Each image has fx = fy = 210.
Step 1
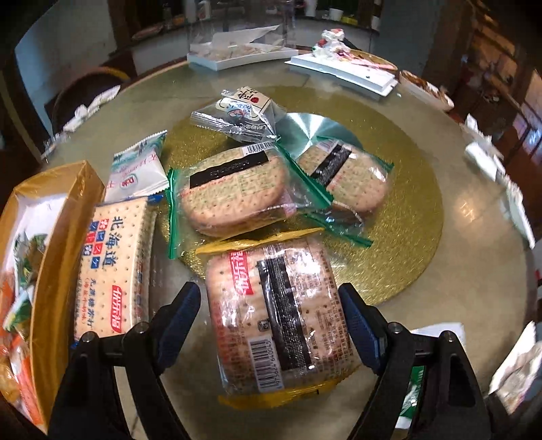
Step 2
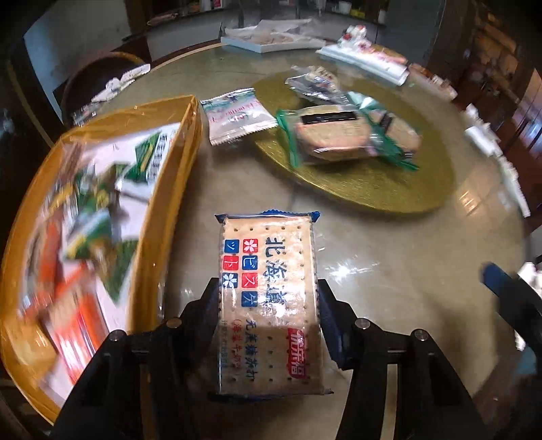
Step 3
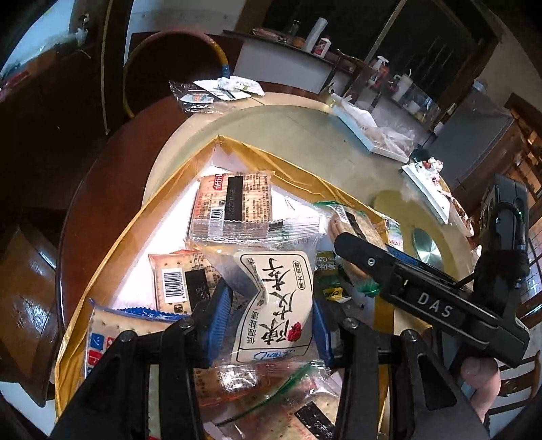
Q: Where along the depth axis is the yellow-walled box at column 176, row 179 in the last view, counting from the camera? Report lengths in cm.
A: About 15.9 centimeters.
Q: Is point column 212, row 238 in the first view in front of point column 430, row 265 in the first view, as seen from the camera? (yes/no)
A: yes
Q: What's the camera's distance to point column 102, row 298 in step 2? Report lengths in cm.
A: It's roughly 10.7 centimeters from the lens.
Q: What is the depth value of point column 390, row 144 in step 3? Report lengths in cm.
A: 47.9 centimeters, roughly.
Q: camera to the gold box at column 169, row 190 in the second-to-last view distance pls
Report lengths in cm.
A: I'd say 12.6 centimeters.
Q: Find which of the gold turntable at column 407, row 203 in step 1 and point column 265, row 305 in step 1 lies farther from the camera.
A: The gold turntable at column 407, row 203 in step 1 is further away.
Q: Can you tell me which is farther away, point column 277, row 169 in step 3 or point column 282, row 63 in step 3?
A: point column 282, row 63 in step 3
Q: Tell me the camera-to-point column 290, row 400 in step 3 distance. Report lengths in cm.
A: It's about 9.0 centimeters away.
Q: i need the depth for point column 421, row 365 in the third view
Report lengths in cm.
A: 5.0 centimeters or so.
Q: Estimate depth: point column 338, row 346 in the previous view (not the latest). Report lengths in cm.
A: It's about 6.8 centimeters away.
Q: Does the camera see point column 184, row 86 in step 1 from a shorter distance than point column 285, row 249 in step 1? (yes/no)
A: no
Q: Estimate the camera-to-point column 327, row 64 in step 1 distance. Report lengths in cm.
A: 30.4 centimeters.
